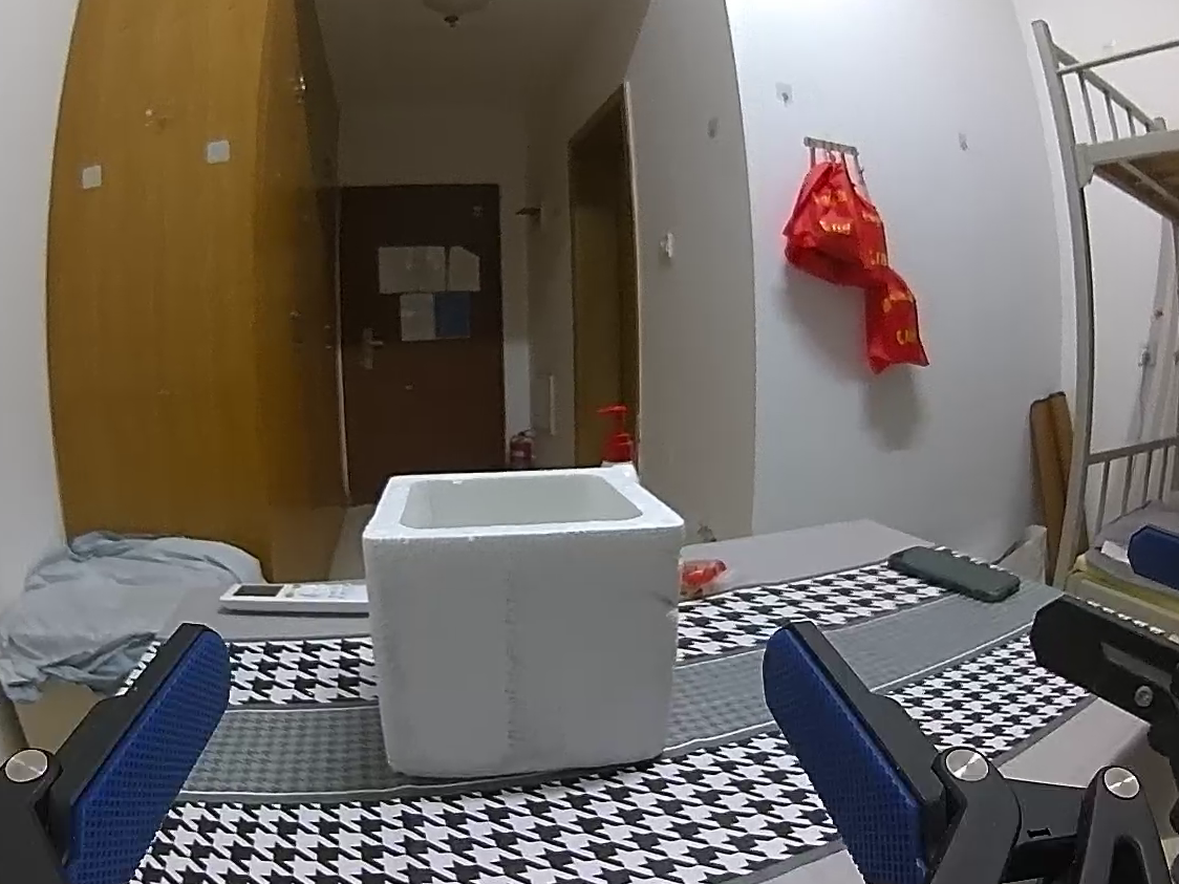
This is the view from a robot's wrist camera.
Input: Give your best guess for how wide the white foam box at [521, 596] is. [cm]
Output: 17.2 centimetres
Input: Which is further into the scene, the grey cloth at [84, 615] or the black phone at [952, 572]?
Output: The grey cloth
